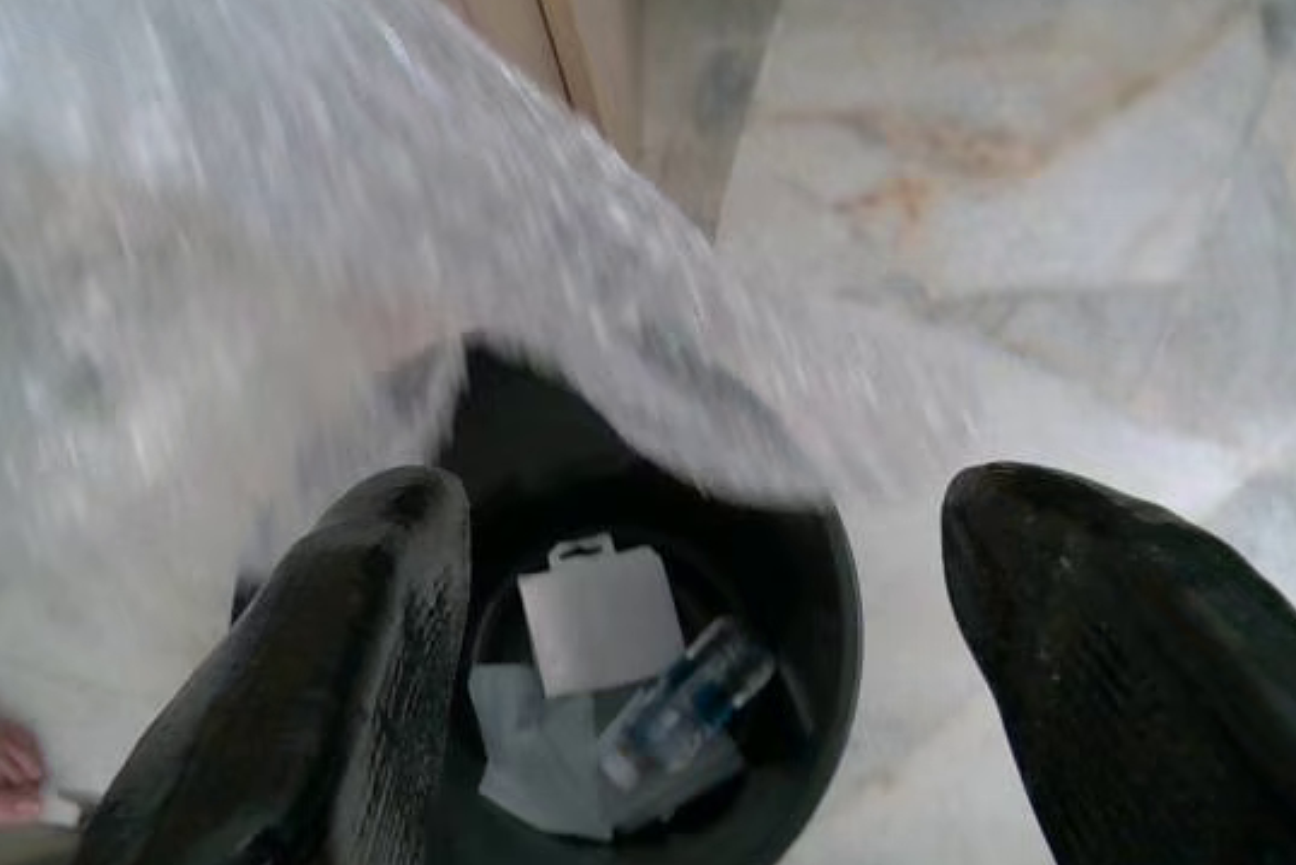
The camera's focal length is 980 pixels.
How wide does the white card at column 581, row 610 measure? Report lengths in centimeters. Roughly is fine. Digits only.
10
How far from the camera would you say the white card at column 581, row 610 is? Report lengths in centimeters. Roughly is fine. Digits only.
68
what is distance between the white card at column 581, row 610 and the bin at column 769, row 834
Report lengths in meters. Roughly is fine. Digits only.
0.29
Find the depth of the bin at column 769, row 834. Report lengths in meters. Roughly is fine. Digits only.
0.41
